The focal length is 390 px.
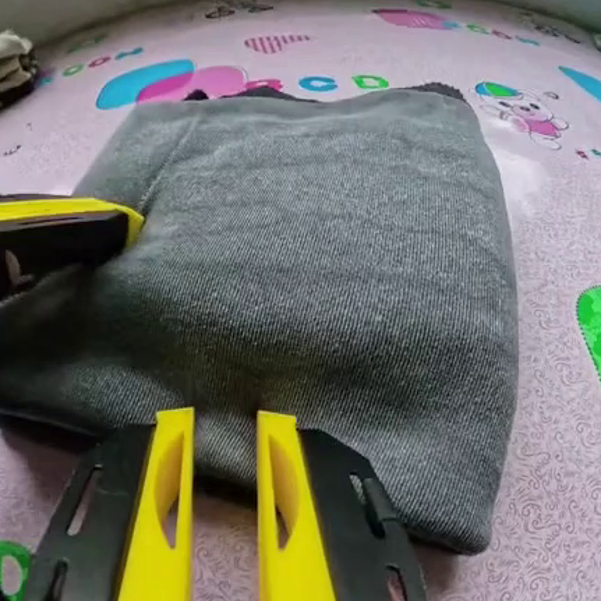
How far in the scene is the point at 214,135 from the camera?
0.945 feet

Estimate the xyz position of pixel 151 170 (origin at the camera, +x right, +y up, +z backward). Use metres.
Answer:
(-0.096, 0.092, -0.253)

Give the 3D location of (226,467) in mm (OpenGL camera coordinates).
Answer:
(-31, -71, -155)

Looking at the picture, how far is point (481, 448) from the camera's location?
0.153 m

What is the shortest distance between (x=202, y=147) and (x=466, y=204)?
0.582ft

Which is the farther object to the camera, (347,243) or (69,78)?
(69,78)

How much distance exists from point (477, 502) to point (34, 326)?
23.3cm

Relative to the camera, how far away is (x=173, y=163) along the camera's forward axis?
0.258 m

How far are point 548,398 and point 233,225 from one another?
0.212 m

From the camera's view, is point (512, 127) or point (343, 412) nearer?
point (343, 412)

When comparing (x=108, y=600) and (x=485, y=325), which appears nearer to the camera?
(x=108, y=600)

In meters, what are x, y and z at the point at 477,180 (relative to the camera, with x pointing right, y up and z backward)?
(0.109, 0.078, -0.235)

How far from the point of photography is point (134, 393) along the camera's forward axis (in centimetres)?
16.9

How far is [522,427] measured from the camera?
0.205 m

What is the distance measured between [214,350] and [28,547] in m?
0.165

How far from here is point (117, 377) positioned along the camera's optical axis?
0.173 m

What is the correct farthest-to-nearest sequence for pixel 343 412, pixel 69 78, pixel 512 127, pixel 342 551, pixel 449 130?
pixel 69 78, pixel 512 127, pixel 449 130, pixel 343 412, pixel 342 551

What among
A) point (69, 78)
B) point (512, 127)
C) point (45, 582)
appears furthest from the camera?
point (69, 78)

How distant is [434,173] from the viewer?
23.5 cm

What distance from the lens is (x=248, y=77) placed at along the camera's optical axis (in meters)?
0.471

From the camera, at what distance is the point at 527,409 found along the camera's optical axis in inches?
8.37

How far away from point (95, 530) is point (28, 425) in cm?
19.7

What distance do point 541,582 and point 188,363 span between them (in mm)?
220
